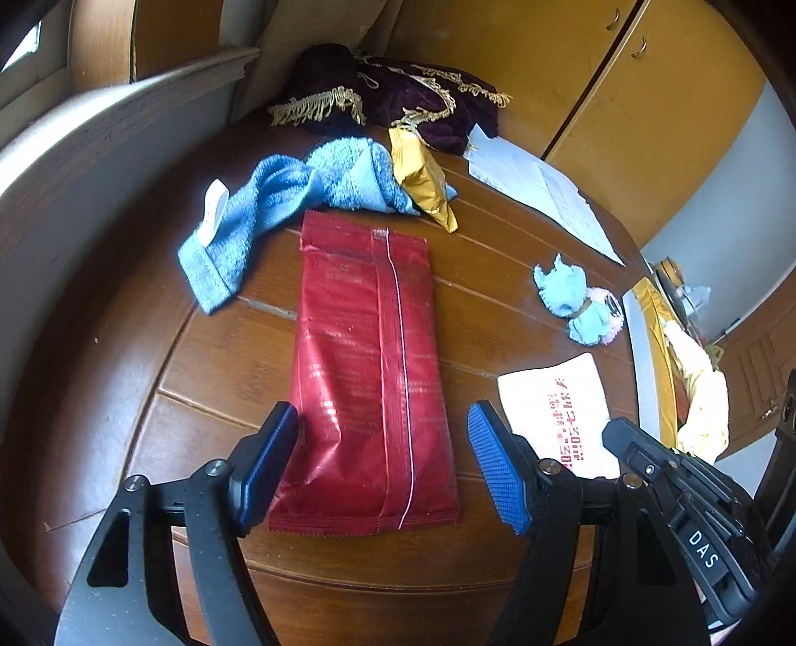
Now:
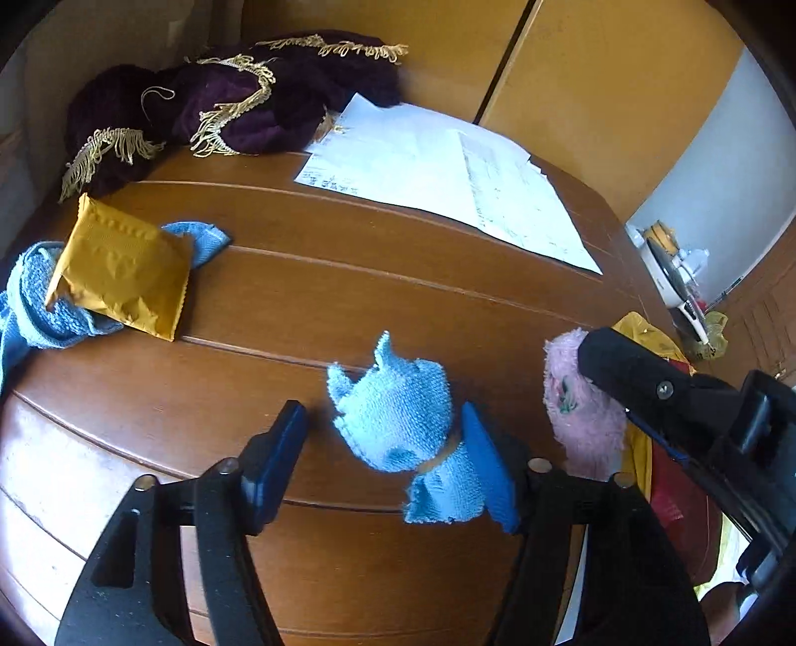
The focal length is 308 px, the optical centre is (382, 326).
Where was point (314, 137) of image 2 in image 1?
[465, 149]
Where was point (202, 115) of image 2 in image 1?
[405, 110]
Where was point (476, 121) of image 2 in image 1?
[543, 158]
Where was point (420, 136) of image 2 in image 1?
[517, 164]
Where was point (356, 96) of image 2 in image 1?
[476, 125]
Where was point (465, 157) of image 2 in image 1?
[546, 184]
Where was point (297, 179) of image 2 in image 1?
[470, 174]
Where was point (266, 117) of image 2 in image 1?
[446, 127]
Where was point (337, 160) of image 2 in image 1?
[483, 168]
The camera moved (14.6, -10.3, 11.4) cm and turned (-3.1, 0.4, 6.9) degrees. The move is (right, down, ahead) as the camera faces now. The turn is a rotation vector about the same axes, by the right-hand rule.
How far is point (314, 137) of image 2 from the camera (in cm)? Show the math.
Same point in image 1: (465, 149)
Lens distortion: too large to triangulate
Depth ≈ 24.6 cm
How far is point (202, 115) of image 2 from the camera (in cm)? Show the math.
Same point in image 1: (405, 110)
Lens distortion: too large to triangulate
Depth ≈ 18.3 cm
